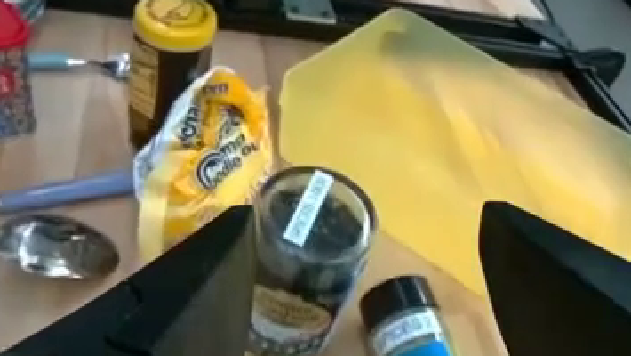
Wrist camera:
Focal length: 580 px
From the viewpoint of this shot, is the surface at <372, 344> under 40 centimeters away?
Yes.
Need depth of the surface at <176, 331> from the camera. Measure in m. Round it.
Around 0.07 meters.
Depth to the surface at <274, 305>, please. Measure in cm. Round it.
Around 26 centimeters.
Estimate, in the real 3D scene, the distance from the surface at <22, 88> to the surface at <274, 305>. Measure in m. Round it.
Around 0.22 meters.
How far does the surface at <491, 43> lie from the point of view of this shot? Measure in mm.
Around 621 millimeters.
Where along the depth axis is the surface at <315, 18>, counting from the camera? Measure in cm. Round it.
Around 54 centimeters.
